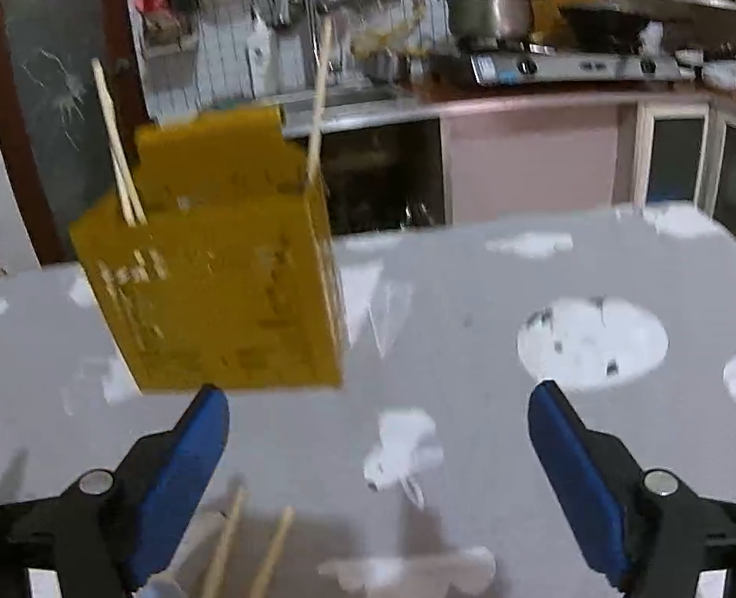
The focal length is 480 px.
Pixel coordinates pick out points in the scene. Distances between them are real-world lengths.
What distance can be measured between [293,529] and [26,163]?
1.757 metres

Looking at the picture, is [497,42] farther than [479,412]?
Yes

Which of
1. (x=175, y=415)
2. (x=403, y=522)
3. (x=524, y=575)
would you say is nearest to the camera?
(x=524, y=575)

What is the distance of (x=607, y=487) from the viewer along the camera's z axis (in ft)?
0.233

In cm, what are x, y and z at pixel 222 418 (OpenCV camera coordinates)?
(-3.5, 2.9, 10.9)

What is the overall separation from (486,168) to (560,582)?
1.057 m

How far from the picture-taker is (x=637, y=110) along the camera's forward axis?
1.047m

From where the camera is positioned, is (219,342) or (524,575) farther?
(219,342)

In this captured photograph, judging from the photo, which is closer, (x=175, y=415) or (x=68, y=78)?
(x=175, y=415)

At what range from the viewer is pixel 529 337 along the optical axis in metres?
0.312

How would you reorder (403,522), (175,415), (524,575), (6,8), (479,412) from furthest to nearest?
(6,8) → (175,415) → (479,412) → (403,522) → (524,575)

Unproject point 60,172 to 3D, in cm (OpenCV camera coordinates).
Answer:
(-111.5, -43.2, 140.8)

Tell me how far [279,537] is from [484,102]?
97.8 cm

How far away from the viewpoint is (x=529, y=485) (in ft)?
0.718

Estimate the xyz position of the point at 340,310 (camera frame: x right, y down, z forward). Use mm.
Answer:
(-19, 8, 336)

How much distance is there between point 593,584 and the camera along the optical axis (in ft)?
0.546

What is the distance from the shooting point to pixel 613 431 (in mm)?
235

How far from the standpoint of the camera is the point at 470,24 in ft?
3.526

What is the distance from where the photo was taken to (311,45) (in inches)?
51.45

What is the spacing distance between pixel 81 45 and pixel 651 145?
1.800 meters

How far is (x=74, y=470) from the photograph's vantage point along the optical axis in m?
0.246

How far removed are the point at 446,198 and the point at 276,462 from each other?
945mm

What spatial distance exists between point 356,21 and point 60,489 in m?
1.443
